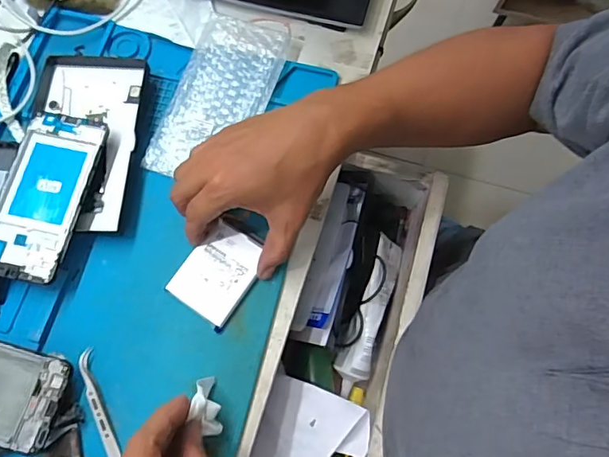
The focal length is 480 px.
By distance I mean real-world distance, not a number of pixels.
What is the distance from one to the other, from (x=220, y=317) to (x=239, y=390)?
0.063 meters

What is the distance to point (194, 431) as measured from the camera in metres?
0.366

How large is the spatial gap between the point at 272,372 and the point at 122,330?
0.446 feet

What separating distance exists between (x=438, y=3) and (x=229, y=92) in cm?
120.6

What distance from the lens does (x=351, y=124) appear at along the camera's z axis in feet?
1.203

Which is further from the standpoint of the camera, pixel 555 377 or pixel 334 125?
pixel 334 125

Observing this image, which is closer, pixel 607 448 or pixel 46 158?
pixel 607 448

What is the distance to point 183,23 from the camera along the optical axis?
50.8 cm

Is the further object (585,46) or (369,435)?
(369,435)

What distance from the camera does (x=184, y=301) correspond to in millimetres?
418

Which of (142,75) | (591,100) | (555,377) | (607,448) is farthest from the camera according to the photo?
(142,75)

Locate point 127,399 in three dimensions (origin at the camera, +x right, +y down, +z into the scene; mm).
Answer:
(-149, 143, 395)

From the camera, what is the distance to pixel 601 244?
0.278 metres

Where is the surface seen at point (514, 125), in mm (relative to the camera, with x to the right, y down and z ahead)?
(191, -94, 455)

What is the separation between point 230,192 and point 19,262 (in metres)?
0.201

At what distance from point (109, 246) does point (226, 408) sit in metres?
0.180

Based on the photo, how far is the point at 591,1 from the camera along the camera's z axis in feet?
4.089

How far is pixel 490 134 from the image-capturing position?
0.459m

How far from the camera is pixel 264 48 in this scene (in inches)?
19.12

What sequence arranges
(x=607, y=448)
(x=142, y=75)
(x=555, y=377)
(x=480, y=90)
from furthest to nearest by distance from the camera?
(x=142, y=75) → (x=480, y=90) → (x=555, y=377) → (x=607, y=448)

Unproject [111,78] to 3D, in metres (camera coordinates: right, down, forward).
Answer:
(-0.196, -0.152, 0.476)

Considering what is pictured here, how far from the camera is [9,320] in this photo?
0.406 metres

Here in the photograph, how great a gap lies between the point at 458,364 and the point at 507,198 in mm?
931
